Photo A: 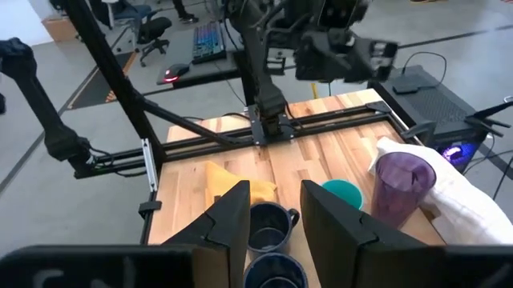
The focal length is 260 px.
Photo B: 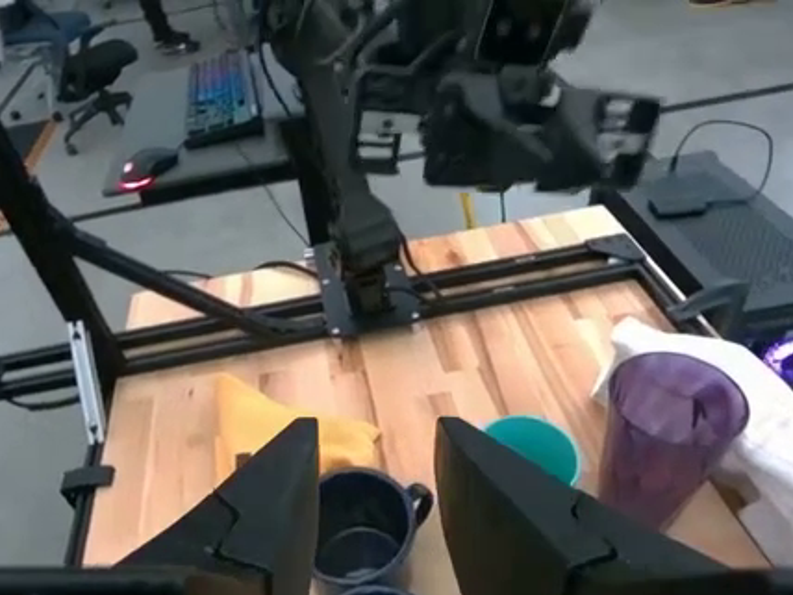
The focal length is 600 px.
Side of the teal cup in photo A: right.
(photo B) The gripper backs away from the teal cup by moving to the left.
